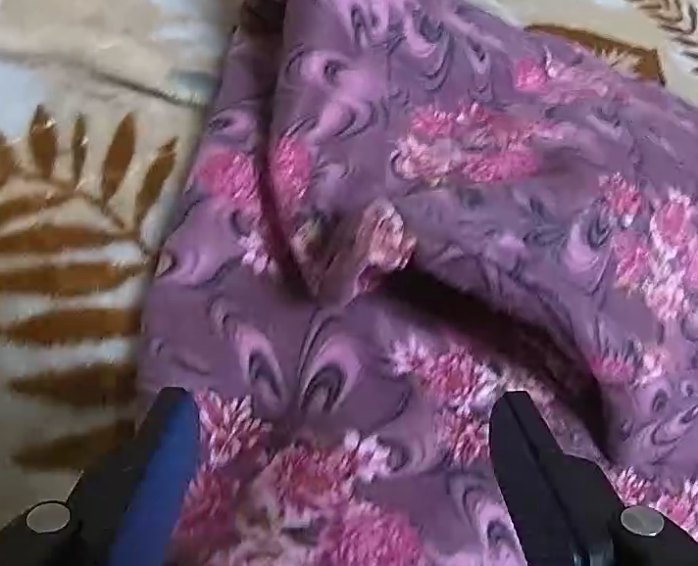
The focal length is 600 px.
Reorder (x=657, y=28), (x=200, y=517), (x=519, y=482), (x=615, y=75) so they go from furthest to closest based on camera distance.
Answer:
(x=657, y=28) > (x=615, y=75) > (x=200, y=517) > (x=519, y=482)

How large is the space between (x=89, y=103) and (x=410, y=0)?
0.126 m

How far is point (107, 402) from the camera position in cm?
15.4

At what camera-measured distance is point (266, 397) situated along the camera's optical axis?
0.533ft

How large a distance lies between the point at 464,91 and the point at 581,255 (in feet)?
0.256

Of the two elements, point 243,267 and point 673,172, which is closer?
point 243,267

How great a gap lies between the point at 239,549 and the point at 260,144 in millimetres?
123

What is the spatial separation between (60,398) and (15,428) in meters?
0.016

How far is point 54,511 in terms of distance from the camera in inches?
2.94

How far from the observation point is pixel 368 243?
0.166 meters

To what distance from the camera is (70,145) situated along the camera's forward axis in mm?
183

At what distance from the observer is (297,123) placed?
0.611 feet

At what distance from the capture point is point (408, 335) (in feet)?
0.619

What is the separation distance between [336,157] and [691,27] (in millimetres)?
448

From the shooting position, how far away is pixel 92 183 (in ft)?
0.595

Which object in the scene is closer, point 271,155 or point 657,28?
point 271,155

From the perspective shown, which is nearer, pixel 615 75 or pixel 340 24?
pixel 340 24

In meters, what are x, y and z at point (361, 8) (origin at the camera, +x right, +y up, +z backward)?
(0.005, 0.097, -0.198)

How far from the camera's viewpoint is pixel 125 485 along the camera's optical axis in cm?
8.3

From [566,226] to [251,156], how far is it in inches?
4.10

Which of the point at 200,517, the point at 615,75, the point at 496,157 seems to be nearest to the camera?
the point at 200,517

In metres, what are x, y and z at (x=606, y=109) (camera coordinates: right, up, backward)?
(0.110, 0.074, -0.234)

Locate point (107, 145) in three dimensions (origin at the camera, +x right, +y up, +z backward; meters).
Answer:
(-0.082, 0.046, -0.189)
